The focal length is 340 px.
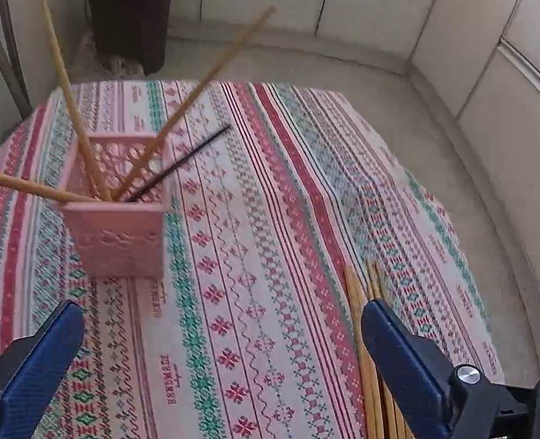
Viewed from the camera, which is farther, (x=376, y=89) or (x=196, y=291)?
(x=376, y=89)

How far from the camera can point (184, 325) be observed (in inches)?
10.43

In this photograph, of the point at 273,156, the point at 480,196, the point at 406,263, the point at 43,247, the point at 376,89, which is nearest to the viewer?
the point at 43,247

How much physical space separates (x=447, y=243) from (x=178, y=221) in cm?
31.7

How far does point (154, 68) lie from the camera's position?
894mm

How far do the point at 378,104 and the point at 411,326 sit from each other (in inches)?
36.51

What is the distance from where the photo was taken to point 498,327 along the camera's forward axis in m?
0.65

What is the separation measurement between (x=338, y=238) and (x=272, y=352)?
139 millimetres

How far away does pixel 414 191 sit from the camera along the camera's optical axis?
1.404ft

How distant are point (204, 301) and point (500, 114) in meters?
0.92

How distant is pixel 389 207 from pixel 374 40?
1006 millimetres

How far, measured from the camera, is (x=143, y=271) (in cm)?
26.9

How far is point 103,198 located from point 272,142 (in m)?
0.23

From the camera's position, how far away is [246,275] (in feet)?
1.00

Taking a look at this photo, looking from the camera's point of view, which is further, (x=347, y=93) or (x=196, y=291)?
(x=347, y=93)

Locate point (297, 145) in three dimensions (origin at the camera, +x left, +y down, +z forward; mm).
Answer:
(-35, -90, 414)

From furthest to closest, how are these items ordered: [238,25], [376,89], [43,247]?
[376,89] > [238,25] > [43,247]

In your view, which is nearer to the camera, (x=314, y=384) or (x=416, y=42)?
(x=314, y=384)

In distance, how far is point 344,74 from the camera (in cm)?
114.1

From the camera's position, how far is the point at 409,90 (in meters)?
1.20

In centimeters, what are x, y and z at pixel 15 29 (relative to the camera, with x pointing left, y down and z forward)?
(54.5, -42.1, 51.1)

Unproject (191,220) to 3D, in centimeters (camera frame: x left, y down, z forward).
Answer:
(7.6, 0.1, 32.7)

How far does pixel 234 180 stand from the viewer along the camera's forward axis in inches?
14.05
